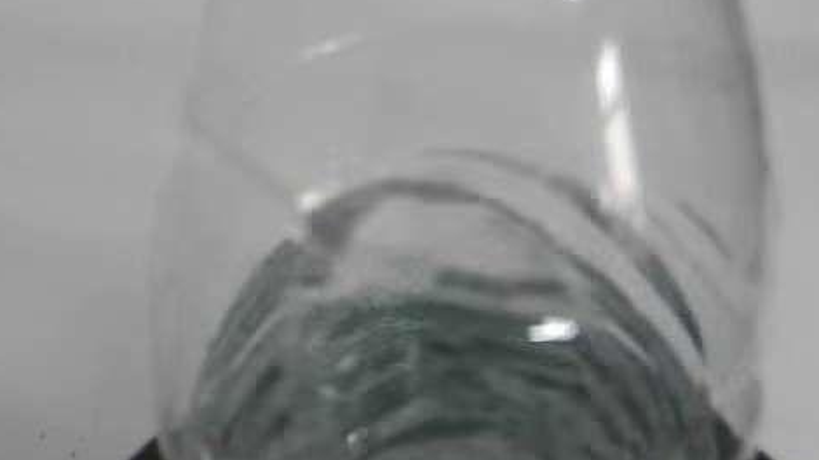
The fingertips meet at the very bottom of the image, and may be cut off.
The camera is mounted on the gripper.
the bottle axial distance ahead of gripper - 16.1 centimeters
sideways offset of the bottle from fingertips - right: 1.0 centimeters
